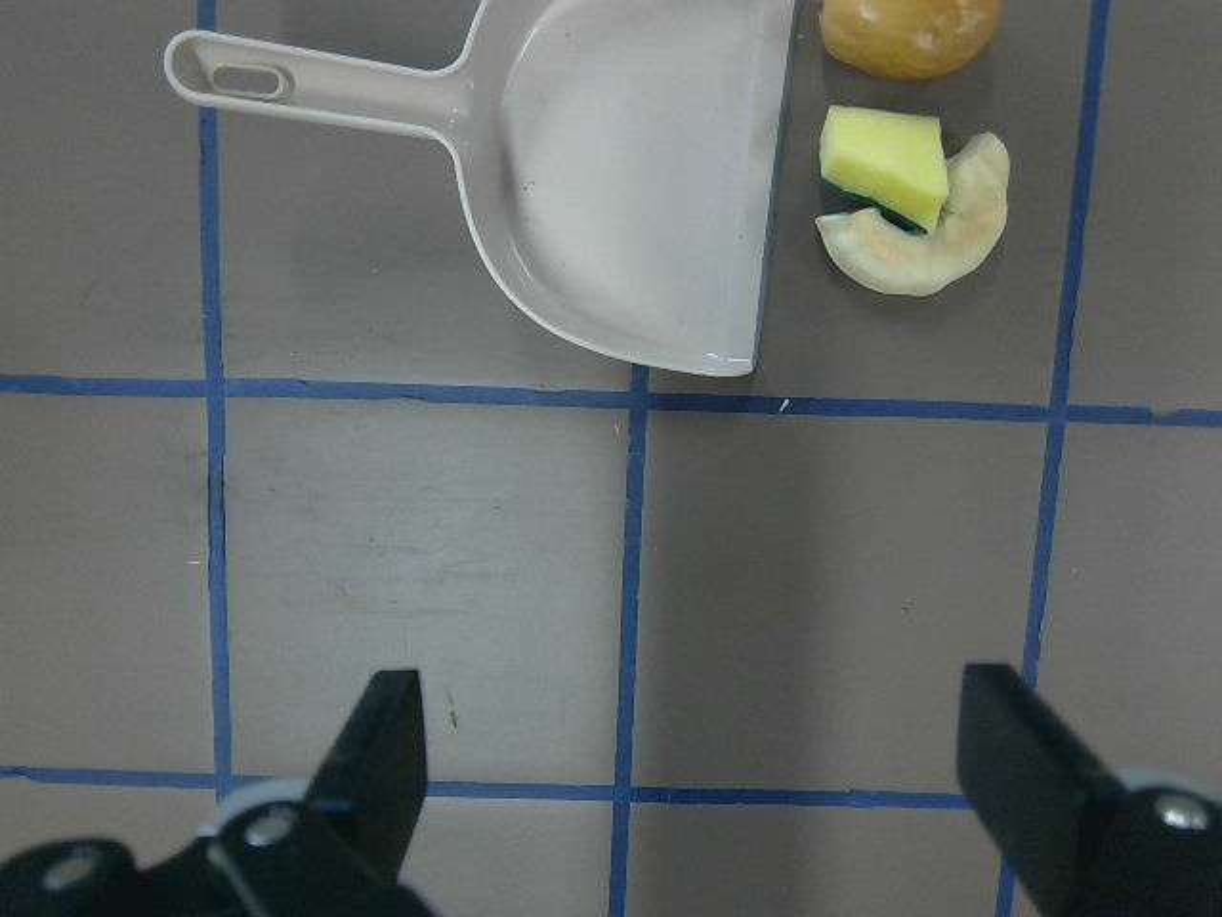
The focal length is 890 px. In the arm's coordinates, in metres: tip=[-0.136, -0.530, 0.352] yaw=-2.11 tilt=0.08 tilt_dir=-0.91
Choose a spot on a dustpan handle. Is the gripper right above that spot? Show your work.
Dustpan handle: at (218, 71)
Going straight down, the gripper lands at: (643, 445)
Gap right in the picture ~ -0.194 m
Gap up in the picture ~ 0.186 m
Picture right, in the arm's axes = (cos(yaw), sin(yaw)) = (cos(-2.11), sin(-2.11)) = (-0.513, -0.858)
Picture up, in the arm's axes = (-sin(yaw), cos(yaw)) = (0.858, -0.513)
Move = gap right * picture right + gap up * picture up = -0.194 * (-0.513, -0.858) + 0.186 * (0.858, -0.513) = (0.259, 0.071) m
New position = tip + move = (-0.136, -0.530) + (0.259, 0.071) = (0.123, -0.459) m
Length of the move = sqrt(0.259**2 + 0.071**2) = 0.269 m
Lined up (within 0.02 m)? 0.269 >= 0.02, so no
